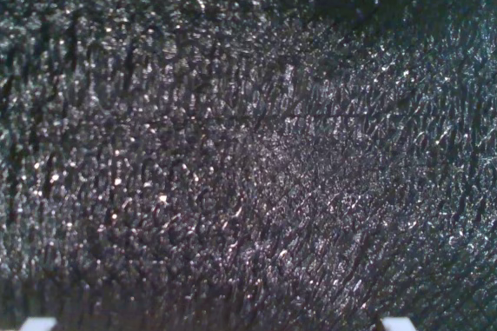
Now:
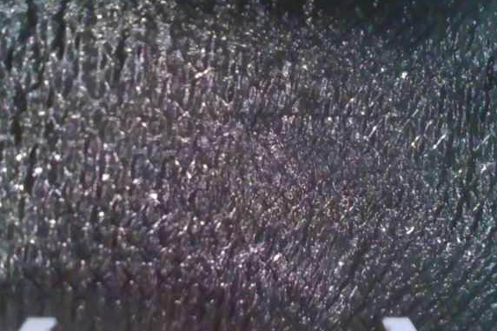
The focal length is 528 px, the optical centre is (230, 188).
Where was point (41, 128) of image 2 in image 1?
[57, 137]
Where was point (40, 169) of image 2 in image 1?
[57, 176]
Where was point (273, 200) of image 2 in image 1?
[277, 199]
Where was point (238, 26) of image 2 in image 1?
[241, 33]
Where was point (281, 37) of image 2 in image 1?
[283, 42]
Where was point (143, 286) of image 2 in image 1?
[155, 283]
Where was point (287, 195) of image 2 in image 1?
[290, 194]
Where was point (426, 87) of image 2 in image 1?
[427, 84]
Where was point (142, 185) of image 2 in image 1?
[151, 188]
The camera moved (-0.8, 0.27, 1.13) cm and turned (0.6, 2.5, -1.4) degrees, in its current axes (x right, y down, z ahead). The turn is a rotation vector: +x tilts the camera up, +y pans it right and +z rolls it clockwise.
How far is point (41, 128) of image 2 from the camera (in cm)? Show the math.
In image 1: (57, 137)
Lens distortion: small
Without the rotation = (57, 137) rotated by (-0.6, -2.5, 1.4) degrees = (33, 137)
Shift in y = 137 - 128 = 9 px, too small to triangulate
Depth by eye: about 21.0 cm
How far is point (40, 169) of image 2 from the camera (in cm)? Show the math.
In image 1: (57, 176)
Lens distortion: small
Without the rotation = (57, 176) rotated by (-0.6, -2.5, 1.4) degrees = (31, 177)
Shift in x = 31 - 40 = -9 px, too small to triangulate
Depth by eye: about 20.6 cm
